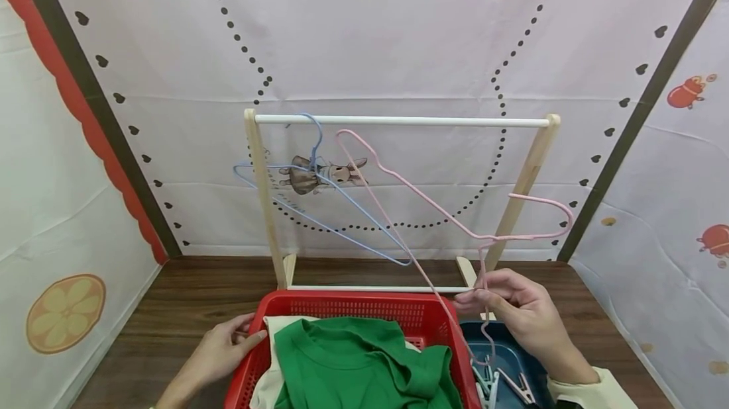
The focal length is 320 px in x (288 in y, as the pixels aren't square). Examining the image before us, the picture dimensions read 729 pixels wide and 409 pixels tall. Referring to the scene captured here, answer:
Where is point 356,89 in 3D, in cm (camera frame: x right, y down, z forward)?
(-1.4, -21.6, 53.6)

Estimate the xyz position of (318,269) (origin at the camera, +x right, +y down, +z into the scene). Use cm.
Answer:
(-10.6, 16.7, 75.8)

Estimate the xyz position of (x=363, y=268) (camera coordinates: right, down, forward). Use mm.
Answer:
(-2, 162, 748)

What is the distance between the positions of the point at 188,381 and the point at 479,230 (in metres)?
0.62

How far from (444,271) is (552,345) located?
422 millimetres

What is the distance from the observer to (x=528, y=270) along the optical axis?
80.3 cm

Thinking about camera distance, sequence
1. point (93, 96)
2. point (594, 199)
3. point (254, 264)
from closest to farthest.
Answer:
1. point (93, 96)
2. point (594, 199)
3. point (254, 264)

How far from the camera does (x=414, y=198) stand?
703 millimetres

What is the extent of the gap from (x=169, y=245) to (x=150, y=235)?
2.49 inches

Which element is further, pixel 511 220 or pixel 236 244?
pixel 236 244

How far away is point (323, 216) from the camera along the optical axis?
688 millimetres

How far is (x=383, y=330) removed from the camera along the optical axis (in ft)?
1.99

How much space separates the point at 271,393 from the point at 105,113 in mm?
578

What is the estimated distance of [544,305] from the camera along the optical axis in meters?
0.36

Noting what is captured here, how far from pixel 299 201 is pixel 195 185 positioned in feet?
0.70

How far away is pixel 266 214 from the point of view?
21.51 inches

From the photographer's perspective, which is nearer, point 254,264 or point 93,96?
point 93,96

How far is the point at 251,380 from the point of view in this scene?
1.633 feet

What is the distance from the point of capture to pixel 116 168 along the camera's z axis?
1.962 ft

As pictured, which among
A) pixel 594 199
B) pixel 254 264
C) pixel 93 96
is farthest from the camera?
pixel 254 264

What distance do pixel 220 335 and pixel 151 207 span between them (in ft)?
1.24

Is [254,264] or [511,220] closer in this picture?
[511,220]

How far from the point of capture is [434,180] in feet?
2.21
